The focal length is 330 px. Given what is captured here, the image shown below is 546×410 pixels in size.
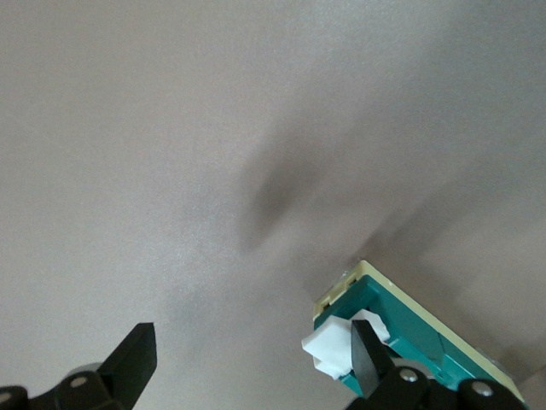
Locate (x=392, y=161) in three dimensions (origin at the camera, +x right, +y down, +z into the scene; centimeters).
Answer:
(6.1, -2.3, 17.0)

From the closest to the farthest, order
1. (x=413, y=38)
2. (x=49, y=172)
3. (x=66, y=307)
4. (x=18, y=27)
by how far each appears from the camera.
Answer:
(x=413, y=38) < (x=18, y=27) < (x=49, y=172) < (x=66, y=307)

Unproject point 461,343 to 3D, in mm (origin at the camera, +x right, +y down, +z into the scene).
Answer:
(107, 79, 187)

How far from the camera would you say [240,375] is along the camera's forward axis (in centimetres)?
23.1

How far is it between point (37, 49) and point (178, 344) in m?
0.20

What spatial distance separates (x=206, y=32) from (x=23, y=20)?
104mm

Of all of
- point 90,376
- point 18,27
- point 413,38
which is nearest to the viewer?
point 90,376

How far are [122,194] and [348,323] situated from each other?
0.492 feet

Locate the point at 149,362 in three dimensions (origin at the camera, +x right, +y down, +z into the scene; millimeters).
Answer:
(-54, 68, 142)

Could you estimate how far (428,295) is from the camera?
0.19 meters

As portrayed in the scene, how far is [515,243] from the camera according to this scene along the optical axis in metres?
0.17

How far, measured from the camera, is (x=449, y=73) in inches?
6.05

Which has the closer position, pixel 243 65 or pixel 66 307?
pixel 243 65

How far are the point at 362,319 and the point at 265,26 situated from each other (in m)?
0.15

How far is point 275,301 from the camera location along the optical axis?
208mm

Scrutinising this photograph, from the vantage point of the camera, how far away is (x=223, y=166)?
18.6 centimetres

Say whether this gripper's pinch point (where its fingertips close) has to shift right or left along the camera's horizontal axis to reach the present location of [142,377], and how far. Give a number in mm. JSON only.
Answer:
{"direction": "left", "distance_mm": 43}

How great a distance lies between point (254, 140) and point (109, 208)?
104 mm

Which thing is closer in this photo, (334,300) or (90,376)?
(90,376)

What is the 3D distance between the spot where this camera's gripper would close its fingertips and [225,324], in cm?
6.3

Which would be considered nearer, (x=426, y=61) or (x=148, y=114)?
(x=426, y=61)

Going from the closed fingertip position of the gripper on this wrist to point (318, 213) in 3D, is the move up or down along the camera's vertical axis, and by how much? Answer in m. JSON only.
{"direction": "up", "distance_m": 0.055}

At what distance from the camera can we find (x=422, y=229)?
7.03 inches

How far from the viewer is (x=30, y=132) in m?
0.20

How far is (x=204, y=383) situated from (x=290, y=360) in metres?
0.07

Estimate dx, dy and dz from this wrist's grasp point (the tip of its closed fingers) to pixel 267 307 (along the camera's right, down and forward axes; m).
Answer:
(0.006, 0.005, 0.046)

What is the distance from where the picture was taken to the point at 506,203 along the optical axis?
0.17m
